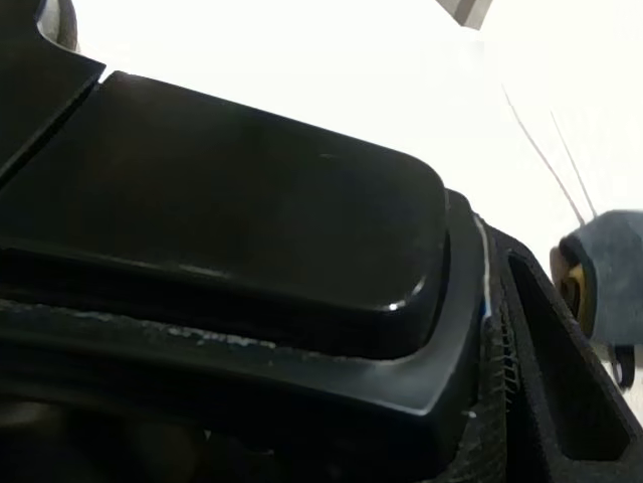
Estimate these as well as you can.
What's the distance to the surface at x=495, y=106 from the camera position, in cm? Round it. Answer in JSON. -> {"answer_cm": 53}
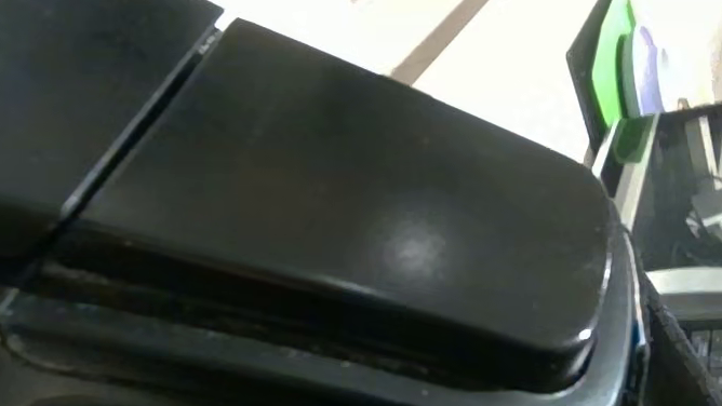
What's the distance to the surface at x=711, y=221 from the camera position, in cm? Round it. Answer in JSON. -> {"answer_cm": 63}
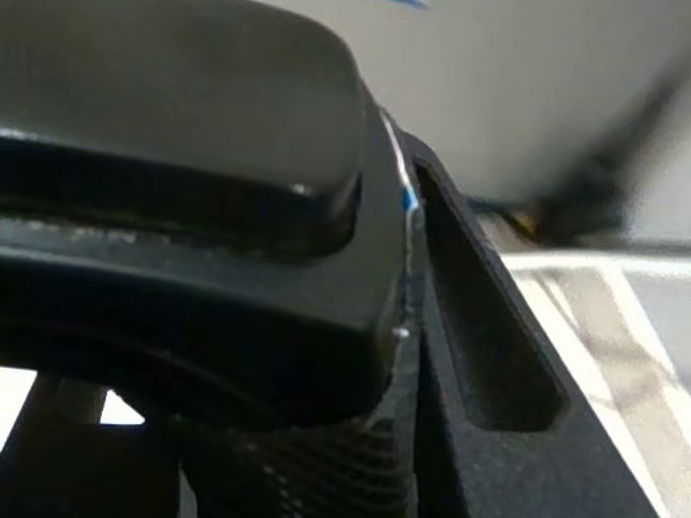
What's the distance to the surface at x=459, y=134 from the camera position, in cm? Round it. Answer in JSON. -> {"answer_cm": 60}
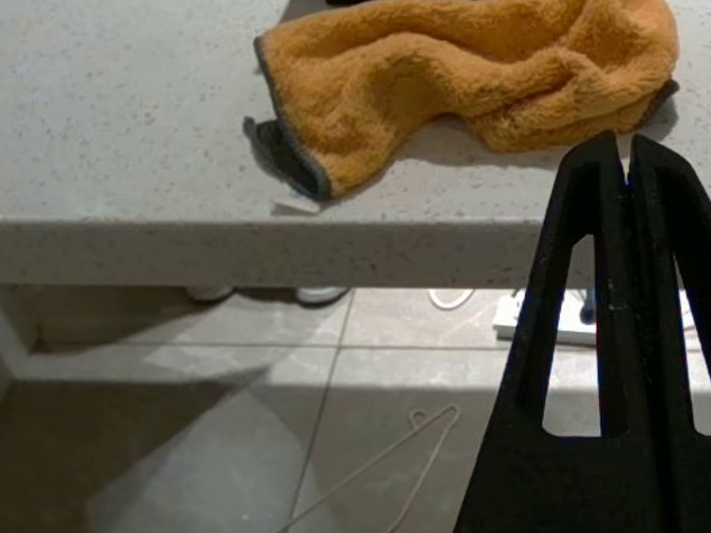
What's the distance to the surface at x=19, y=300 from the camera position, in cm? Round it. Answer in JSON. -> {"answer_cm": 174}
